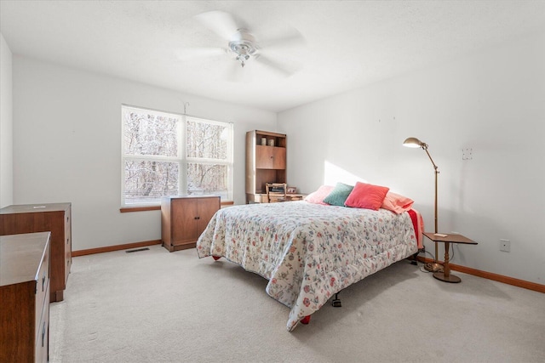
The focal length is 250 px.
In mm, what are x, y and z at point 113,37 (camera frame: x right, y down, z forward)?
(-1604, -1453, 2543)

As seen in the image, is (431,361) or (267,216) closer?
(431,361)

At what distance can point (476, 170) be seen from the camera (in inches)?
111

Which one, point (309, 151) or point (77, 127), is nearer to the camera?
point (77, 127)

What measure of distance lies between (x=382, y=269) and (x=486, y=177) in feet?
4.94

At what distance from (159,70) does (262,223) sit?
98.5 inches

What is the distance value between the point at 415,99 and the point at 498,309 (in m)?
2.48

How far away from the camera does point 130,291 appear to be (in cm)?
231

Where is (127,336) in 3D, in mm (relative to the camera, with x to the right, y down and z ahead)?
(-960, 1025, 1666)

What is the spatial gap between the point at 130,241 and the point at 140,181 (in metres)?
0.90

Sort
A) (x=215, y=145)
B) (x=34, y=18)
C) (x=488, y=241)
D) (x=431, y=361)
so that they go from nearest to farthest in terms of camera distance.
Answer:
(x=431, y=361) → (x=34, y=18) → (x=488, y=241) → (x=215, y=145)

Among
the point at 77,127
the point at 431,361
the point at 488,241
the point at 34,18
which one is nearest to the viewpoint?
the point at 431,361

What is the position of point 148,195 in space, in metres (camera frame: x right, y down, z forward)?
(-1.95, 0.21, 3.96)

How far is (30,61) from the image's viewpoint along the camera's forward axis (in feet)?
9.98

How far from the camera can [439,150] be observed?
10.1ft

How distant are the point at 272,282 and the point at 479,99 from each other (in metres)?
2.98

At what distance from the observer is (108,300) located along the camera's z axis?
2.14m

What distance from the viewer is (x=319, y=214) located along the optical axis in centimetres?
254

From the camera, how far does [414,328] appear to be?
177 centimetres

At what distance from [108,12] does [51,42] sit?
1060 millimetres

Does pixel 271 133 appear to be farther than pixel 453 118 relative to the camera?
Yes

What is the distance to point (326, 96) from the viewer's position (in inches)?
172

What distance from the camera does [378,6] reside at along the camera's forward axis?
81.3 inches
